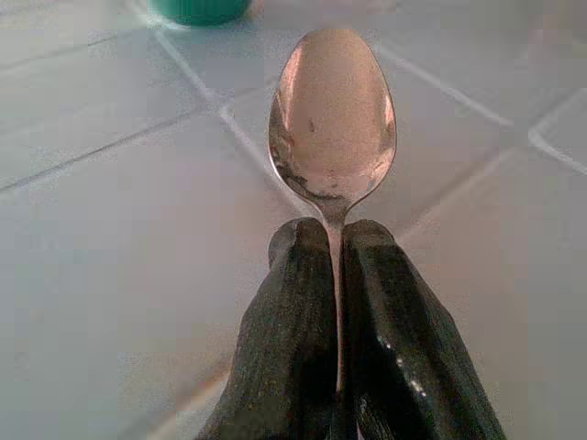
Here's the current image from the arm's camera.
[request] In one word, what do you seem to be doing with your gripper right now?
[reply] Holding
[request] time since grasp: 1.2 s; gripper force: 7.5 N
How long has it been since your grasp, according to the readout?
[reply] It has been 1.2 s since the grasp.
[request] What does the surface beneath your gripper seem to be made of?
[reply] Pale tiles with grout lines
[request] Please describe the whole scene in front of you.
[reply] Two dark gripper fingers hold a shiny metal spoon upright in view, with its bowl pointing away. Below is a pale tiled surface with visible grout lines. Part of a green object shows at the top edge.
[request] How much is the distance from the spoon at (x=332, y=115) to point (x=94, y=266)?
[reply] Roughly 8.6 centimeters.
